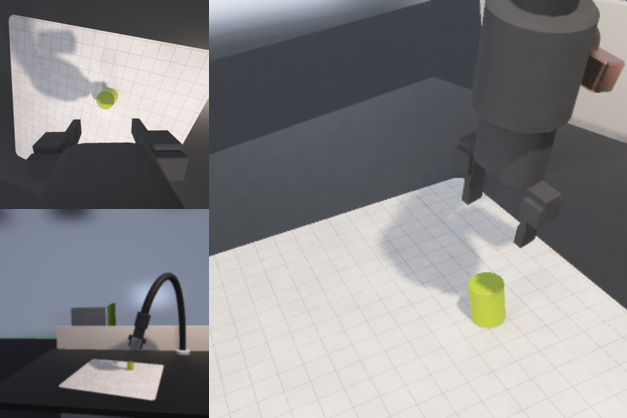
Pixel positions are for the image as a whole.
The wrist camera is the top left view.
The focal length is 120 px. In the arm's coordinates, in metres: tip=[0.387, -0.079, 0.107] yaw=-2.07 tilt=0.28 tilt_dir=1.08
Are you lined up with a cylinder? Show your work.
Cylinder: pixel (106, 98)
Going straight down, the gripper lands at: (122, 99)
Offset right in the image ≈ -0.020 m
Offset up in the image ≈ 0.010 m
Image right, in the arm's axes = (cos(yaw), sin(yaw)) = (cos(-2.07), sin(-2.07)) = (-0.479, -0.878)
Image up, in the arm's axes = (-sin(yaw), cos(yaw)) = (0.878, -0.479)
Move = offset right × image right + offset up × image up = -0.020 × (-0.479, -0.878) + 0.010 × (0.878, -0.479) = (0.018, 0.013) m
New position = tip + move = (0.387, -0.079) + (0.018, 0.013) = (0.405, -0.066) m
Length of the move = √(0.018² + 0.013²) = 0.022 m
Lined up (within 0.02 m)? 0.022 ≥ 0.02, so no
